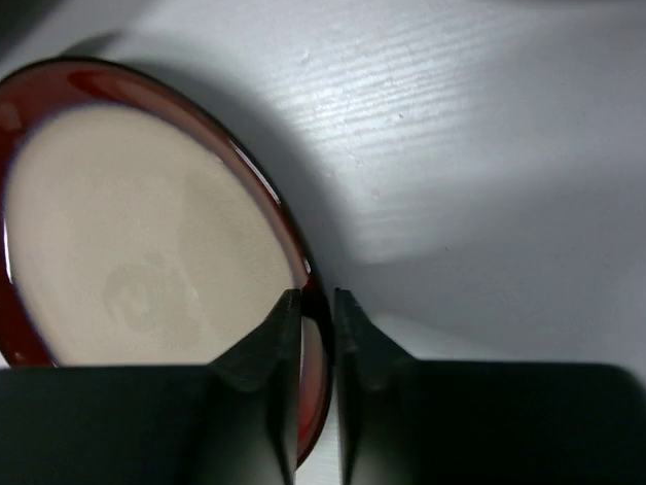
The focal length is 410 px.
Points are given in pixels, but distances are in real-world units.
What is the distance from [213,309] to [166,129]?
0.074 metres

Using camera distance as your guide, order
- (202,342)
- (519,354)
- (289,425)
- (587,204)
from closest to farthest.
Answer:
1. (289,425)
2. (587,204)
3. (519,354)
4. (202,342)

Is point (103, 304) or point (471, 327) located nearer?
point (471, 327)

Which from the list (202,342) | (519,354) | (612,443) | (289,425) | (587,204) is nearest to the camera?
(612,443)

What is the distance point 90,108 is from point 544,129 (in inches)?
6.41

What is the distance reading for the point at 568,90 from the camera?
108 mm

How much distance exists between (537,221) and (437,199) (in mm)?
30

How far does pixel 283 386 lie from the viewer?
7.5cm

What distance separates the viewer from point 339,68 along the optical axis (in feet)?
0.418

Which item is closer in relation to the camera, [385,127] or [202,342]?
[385,127]

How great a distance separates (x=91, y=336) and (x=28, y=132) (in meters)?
0.102

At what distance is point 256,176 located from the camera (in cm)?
14.0

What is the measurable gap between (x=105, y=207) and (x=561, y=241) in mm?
174

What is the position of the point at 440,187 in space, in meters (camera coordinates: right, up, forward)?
(0.037, 0.017, 0.128)

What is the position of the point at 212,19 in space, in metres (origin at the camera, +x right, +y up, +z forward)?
(-0.038, 0.076, 0.137)

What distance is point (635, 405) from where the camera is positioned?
0.032 metres

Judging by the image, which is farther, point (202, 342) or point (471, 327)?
point (202, 342)

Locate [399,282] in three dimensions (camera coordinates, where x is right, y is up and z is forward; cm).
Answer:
(2.7, -1.4, 14.3)

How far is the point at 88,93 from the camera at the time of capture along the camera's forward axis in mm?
154

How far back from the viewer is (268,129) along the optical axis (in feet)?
0.467

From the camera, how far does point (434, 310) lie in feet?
0.466

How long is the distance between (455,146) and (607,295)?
0.208 feet

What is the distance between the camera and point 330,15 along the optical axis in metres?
0.123
